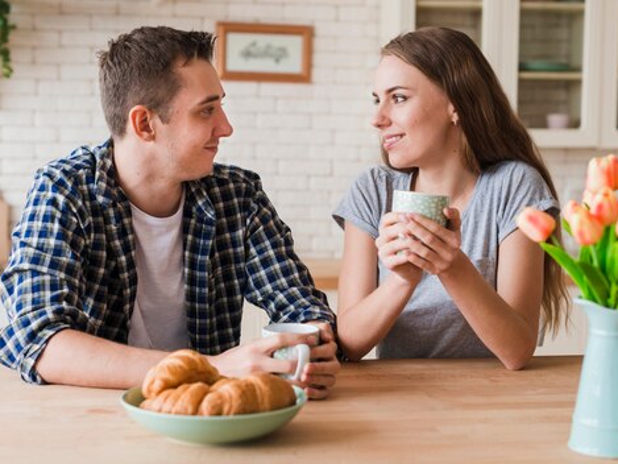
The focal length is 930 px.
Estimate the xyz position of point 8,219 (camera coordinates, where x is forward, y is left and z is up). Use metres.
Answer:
(3.91, 1.26, 0.05)

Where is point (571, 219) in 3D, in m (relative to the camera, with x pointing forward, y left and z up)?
(1.32, -0.37, 0.02)

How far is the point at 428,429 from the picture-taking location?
151 centimetres

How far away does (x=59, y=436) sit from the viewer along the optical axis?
1451 mm

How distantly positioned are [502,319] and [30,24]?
264cm

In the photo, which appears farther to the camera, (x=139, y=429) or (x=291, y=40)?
(x=291, y=40)

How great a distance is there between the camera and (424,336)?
2.26 m

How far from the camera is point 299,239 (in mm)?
4098

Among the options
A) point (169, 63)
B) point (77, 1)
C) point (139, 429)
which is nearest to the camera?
point (139, 429)

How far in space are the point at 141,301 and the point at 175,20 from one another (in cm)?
202

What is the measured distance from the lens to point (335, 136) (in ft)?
13.4

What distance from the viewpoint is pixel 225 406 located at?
1377 mm

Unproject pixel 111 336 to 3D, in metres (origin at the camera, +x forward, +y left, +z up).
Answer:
(2.14, 0.45, -0.24)

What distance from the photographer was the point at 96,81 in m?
3.89

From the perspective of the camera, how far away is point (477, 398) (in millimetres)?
1709

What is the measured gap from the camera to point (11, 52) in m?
3.84

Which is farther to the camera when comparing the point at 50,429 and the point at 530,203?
the point at 530,203

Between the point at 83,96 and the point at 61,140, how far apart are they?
0.21 m

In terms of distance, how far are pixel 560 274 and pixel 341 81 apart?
6.47 feet

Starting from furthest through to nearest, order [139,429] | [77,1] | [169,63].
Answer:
[77,1], [169,63], [139,429]

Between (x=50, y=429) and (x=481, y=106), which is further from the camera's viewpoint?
(x=481, y=106)

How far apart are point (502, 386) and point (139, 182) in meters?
0.95

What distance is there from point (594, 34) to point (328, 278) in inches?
60.9
